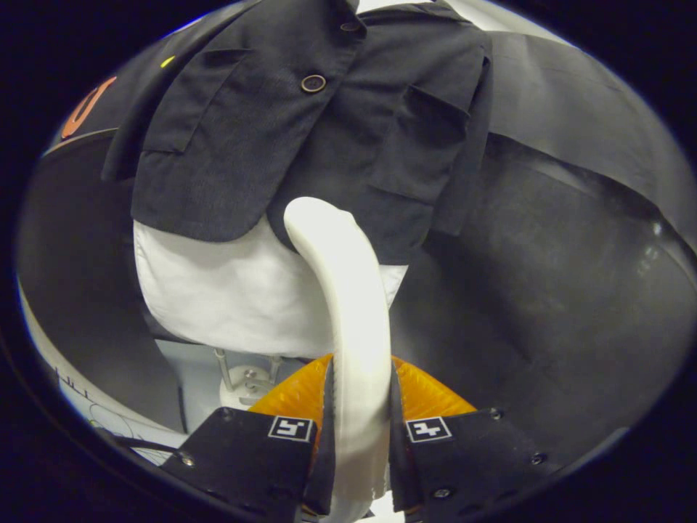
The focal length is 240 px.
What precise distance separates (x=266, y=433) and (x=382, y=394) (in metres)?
0.060

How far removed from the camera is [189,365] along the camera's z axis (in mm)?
667

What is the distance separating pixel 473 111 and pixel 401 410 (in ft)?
1.070

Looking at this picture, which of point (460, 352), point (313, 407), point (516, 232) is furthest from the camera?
point (460, 352)

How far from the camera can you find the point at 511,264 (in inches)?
13.58

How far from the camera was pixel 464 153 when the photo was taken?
0.227 metres

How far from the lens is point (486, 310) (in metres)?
0.384

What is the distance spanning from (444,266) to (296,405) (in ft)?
1.429

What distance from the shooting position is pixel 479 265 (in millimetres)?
397

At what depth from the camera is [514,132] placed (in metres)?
0.296

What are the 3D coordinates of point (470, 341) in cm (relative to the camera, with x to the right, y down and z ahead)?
(23.9, 17.9, 40.0)

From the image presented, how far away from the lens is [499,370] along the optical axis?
337 mm

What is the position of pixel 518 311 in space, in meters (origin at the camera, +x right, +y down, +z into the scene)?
(0.295, 0.099, 0.329)

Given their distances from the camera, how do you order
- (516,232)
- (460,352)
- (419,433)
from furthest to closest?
(460,352) > (516,232) > (419,433)

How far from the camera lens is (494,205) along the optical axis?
363 millimetres

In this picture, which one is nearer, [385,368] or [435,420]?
[435,420]

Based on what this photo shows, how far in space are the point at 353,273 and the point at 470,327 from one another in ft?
1.271

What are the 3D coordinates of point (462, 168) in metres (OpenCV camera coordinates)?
(0.131, -0.128, 0.237)

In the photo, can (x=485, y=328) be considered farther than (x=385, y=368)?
Yes

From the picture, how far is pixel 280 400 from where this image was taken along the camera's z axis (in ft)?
0.280

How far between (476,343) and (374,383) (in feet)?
1.291

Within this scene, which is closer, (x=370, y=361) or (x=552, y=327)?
(x=370, y=361)

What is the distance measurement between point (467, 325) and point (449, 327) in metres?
0.040
